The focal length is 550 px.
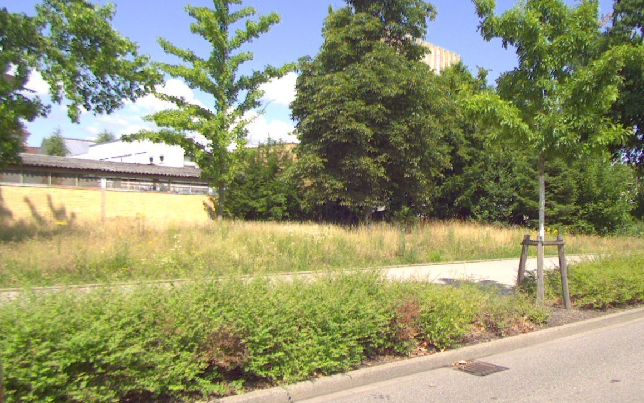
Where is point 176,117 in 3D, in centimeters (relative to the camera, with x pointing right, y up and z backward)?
(-394, 218, -1540)

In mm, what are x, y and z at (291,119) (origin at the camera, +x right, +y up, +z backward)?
(-1307, 3419, -24164)

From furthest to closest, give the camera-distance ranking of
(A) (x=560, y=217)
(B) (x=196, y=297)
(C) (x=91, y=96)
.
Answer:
(A) (x=560, y=217)
(C) (x=91, y=96)
(B) (x=196, y=297)

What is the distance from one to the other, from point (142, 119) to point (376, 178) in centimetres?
874

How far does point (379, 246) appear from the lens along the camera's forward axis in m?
15.5

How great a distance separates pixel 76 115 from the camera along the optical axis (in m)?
13.5

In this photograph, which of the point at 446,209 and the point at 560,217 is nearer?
the point at 560,217

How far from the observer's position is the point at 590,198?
92.2ft

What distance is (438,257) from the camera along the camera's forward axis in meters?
15.8

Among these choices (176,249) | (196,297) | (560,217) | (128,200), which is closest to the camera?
(196,297)

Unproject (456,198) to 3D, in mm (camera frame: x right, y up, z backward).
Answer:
(7488, 145, -30260)

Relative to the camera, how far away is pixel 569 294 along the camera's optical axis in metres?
8.80

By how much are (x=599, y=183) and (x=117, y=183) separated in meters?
23.8

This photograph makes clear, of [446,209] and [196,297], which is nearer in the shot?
[196,297]

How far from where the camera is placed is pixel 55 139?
72.8 m

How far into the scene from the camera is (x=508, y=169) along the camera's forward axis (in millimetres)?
32786

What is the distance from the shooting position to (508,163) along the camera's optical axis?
107ft

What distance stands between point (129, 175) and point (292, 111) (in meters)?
8.21

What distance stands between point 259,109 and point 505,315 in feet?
35.5

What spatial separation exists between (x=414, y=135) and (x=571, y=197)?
14.0 meters

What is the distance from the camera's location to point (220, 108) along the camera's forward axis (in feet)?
55.6

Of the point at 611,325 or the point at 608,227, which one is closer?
the point at 611,325

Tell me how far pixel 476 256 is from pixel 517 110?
30.1 ft
